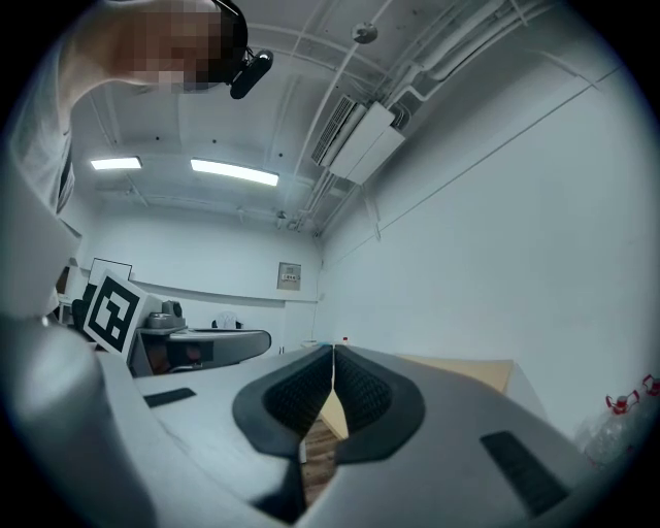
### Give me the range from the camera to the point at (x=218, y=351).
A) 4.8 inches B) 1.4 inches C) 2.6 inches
A

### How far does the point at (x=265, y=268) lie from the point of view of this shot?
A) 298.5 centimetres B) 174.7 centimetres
A

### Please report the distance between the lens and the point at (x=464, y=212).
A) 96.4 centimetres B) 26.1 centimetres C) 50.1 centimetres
A

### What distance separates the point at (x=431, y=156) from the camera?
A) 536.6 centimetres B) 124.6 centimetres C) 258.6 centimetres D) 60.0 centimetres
B

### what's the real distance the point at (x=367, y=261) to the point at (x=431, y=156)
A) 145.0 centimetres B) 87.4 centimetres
A

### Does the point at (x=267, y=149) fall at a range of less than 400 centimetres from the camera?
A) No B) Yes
B

